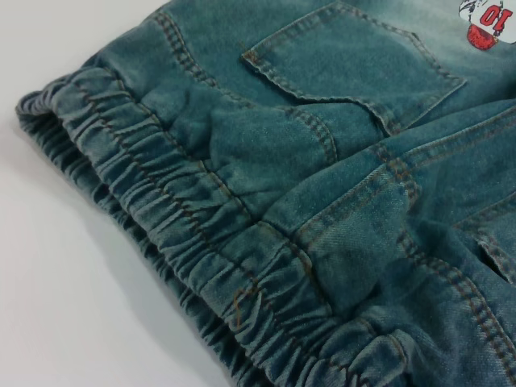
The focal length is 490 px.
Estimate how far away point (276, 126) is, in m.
0.25
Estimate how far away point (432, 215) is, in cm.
25.9
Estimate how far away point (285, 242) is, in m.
0.21
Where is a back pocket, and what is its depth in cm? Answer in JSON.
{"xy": [335, 56], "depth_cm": 33.2}
